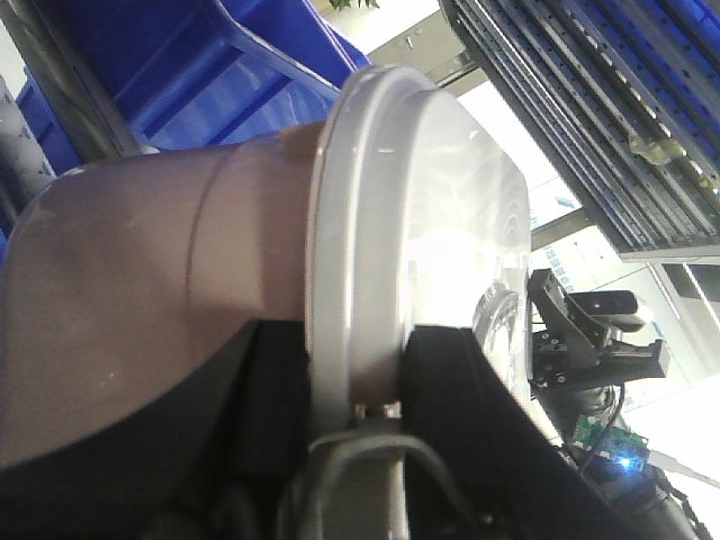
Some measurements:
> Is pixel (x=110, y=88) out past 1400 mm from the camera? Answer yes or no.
No
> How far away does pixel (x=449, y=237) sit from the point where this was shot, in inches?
5.5 in
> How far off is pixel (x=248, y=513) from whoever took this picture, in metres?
0.074 m
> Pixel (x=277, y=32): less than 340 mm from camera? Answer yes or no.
No
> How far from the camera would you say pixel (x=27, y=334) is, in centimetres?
14.1 cm
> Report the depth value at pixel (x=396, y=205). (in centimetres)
11.2 cm
